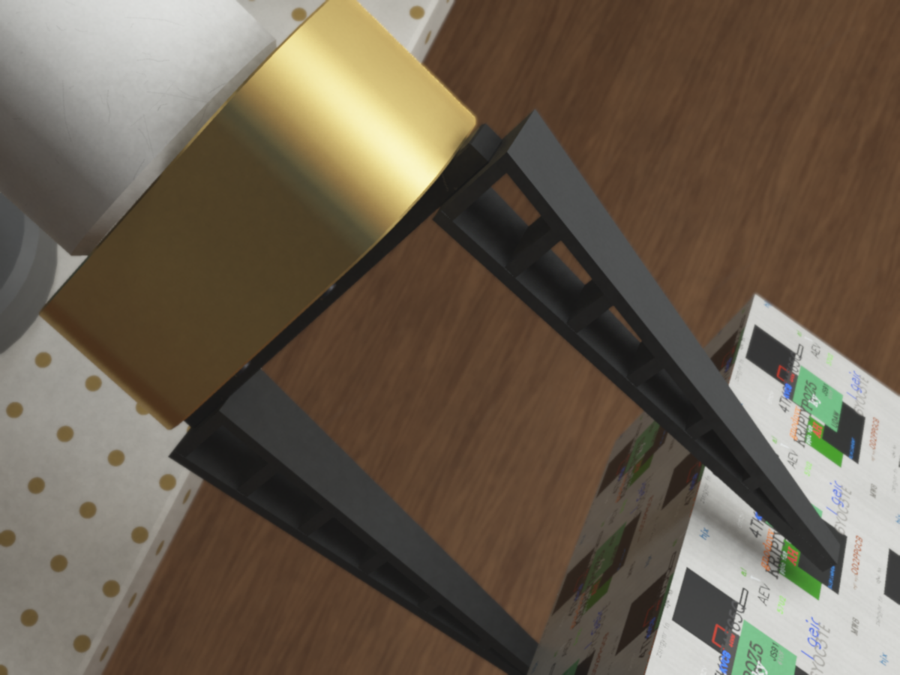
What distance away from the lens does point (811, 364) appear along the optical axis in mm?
415

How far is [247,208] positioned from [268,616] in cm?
114.6

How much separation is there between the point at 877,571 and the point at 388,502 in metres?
0.125

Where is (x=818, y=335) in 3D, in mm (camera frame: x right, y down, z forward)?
(376, -2, 1499)

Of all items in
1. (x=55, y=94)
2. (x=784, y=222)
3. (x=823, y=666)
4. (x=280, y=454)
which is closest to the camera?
(x=55, y=94)

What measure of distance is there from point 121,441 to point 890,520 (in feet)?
0.882

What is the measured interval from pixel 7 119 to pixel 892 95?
55.49 inches

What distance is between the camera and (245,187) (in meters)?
0.304

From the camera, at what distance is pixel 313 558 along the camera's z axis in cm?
142.3

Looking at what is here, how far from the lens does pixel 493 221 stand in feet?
1.062

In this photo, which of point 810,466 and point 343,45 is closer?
point 343,45

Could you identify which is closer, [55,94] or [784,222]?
[55,94]

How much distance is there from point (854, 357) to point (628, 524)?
1162 mm

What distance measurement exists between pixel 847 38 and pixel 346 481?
1350 millimetres

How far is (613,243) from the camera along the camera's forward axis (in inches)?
12.57

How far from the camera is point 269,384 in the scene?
38.1 centimetres

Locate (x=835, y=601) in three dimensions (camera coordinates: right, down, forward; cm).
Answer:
(9.2, 6.3, 35.0)

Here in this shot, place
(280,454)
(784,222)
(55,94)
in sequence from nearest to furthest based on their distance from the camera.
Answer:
(55,94), (280,454), (784,222)

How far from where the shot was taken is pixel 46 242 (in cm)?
52.0

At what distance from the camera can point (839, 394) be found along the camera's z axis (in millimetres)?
412

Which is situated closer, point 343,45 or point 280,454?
point 343,45

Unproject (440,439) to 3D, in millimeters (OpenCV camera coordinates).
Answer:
(-9, 101, 1460)

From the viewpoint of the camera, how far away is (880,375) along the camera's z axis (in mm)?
1487
